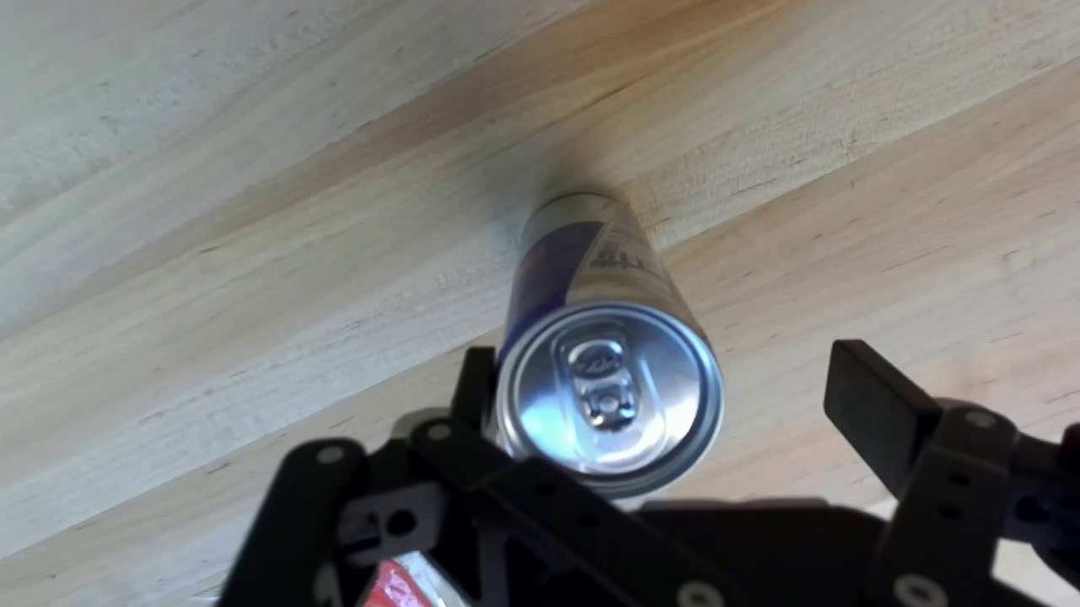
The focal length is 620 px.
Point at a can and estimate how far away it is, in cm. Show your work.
Position in the image: (609, 393)
Edge pixels: (507, 328), (718, 367)
Size in the image = sqrt((718 - 507)^2 + (367 - 328)^2) = 215 px
Physical size ≈ 4.9 cm
Distance from the camera = focal length * physical size / size in the image = 620 * 4.9 / 215 = 14.1 cm
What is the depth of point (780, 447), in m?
0.296
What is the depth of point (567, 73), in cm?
23.8
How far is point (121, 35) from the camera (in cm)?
23.4
